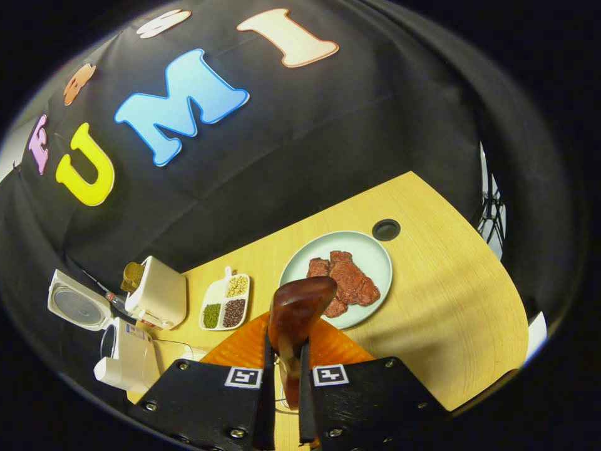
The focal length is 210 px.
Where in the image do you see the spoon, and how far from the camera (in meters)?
(298,306), 0.080 meters

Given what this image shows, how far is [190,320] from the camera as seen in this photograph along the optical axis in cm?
42.9

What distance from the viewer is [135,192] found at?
1.613 feet

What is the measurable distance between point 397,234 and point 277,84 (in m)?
0.466

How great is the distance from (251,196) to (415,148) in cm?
49.3

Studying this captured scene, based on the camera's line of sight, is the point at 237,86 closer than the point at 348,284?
No

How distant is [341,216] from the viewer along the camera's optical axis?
1.498 feet

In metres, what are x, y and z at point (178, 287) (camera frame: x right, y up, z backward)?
(-0.364, -0.213, -0.500)

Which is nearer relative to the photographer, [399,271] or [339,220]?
[399,271]

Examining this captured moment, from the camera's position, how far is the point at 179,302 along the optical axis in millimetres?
451

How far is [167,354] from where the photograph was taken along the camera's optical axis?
35.7cm

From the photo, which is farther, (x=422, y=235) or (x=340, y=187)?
(x=340, y=187)

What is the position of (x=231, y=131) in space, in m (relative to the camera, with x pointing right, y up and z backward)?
(-0.174, 0.277, -0.448)

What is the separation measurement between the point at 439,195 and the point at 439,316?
27.4 centimetres

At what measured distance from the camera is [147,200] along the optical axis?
1.701ft

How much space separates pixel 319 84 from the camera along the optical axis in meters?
0.372

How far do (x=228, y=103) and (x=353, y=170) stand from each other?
0.391m

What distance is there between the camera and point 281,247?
1.567 ft
